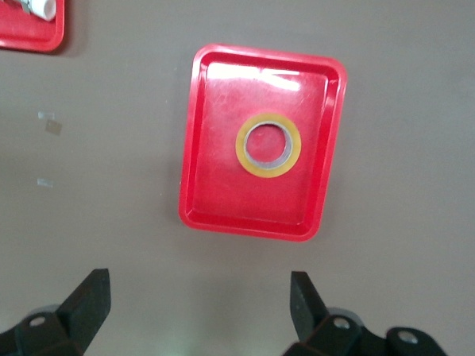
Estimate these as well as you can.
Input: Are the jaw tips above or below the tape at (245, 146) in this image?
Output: below
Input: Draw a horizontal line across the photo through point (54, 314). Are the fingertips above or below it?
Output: above
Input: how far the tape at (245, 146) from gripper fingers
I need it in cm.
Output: 42.7 centimetres
